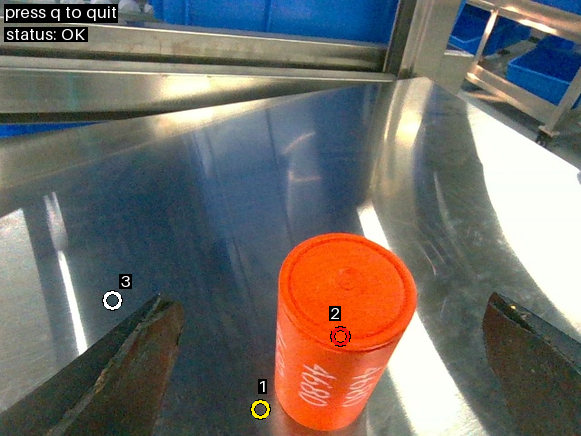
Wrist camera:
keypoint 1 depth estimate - 17.7 cm
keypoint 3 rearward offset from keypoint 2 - 10.4 cm
